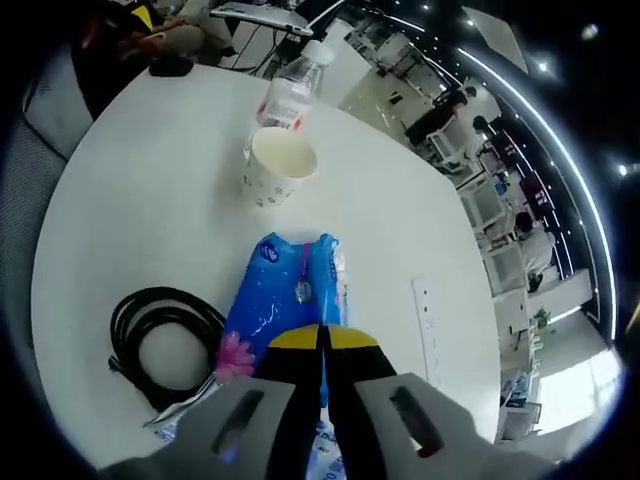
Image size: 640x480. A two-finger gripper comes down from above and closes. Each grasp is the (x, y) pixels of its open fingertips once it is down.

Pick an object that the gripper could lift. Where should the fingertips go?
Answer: [[240, 150], [309, 188]]

